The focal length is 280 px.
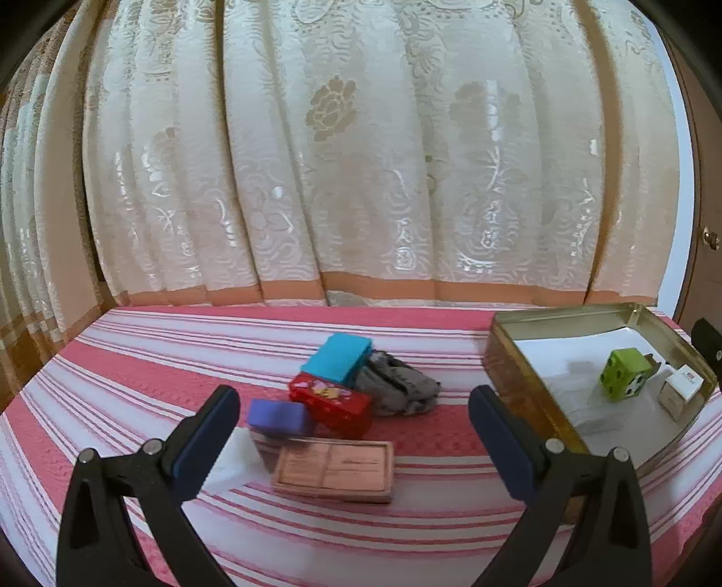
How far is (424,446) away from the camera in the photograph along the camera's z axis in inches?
7.06

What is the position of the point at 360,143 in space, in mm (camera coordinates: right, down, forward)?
(8, -191, 279)

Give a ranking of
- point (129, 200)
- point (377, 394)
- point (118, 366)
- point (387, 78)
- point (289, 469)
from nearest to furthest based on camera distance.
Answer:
point (289, 469) < point (377, 394) < point (387, 78) < point (118, 366) < point (129, 200)

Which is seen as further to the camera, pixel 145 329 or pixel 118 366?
pixel 145 329

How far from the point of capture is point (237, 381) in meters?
0.250

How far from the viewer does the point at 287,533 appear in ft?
0.400

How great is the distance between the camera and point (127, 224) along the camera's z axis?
13.26 inches

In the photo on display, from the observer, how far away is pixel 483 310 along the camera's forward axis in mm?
352

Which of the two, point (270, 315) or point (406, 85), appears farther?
point (270, 315)

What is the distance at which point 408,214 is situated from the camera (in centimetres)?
30.8

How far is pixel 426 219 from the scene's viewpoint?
314mm

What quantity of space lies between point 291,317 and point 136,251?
315 mm

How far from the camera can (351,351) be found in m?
0.238

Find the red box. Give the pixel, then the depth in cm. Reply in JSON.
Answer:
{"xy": [332, 404], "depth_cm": 18.4}

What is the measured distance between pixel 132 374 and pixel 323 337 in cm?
24.7

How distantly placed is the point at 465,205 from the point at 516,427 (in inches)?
11.87

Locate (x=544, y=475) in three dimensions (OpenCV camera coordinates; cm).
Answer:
(5.3, 4.6, 5.2)

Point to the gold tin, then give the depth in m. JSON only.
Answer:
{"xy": [515, 384], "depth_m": 0.187}

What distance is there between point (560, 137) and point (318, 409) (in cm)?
43.2
